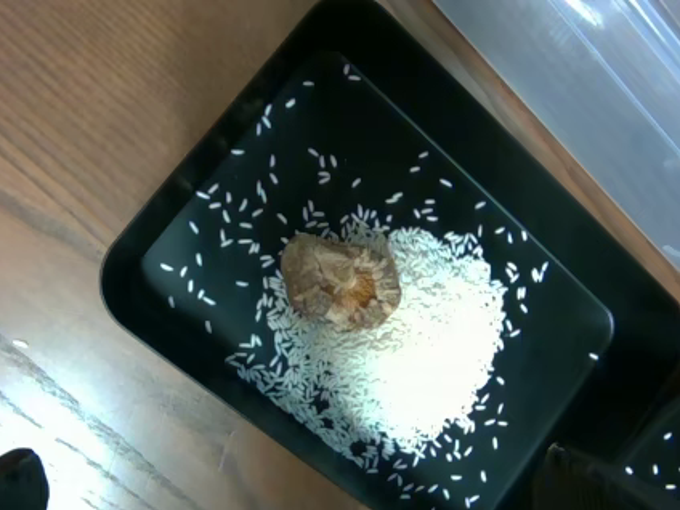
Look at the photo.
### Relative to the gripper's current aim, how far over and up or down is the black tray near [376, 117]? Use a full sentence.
The sideways and vertical offset from the gripper's axis to the black tray near [376, 117] is 46 mm right and 31 mm up.

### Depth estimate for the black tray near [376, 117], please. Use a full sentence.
The image puts the black tray near [376, 117] at a depth of 282 mm.

